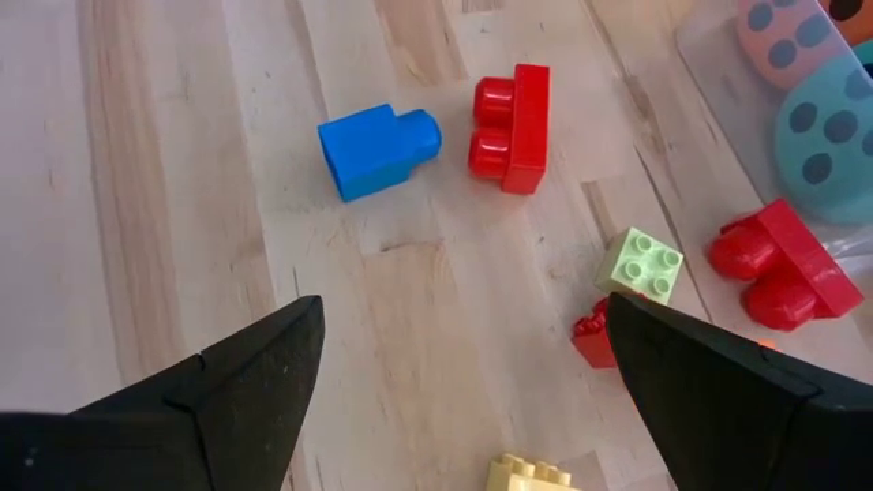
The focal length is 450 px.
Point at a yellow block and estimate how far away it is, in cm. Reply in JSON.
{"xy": [513, 472], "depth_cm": 18.4}
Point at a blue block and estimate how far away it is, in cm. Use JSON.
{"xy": [377, 143], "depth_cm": 21.4}
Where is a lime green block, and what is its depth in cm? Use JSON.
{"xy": [641, 266], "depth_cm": 22.2}
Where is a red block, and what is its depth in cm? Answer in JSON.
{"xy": [510, 107], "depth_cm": 23.6}
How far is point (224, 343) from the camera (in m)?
0.078
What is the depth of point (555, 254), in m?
0.243
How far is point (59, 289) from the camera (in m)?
0.207
